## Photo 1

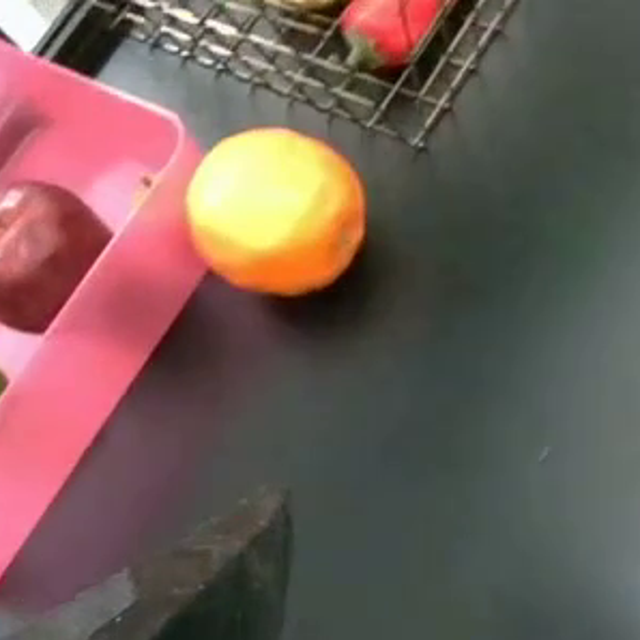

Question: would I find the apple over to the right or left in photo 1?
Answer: left

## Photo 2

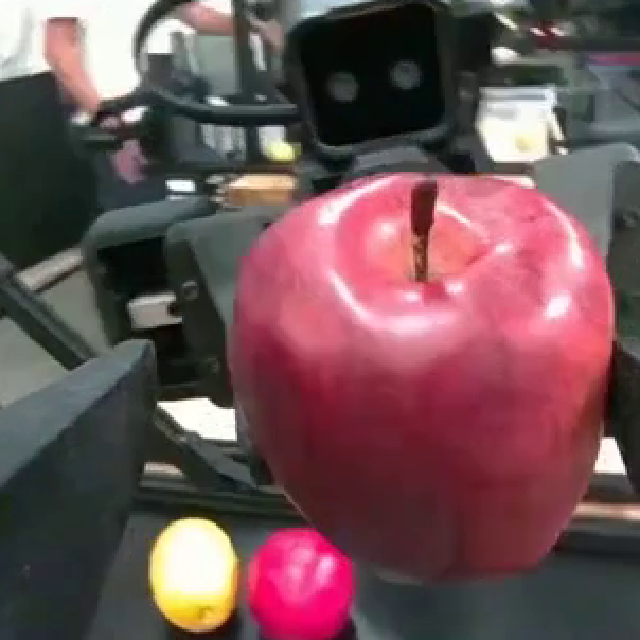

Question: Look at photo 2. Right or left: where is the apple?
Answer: right

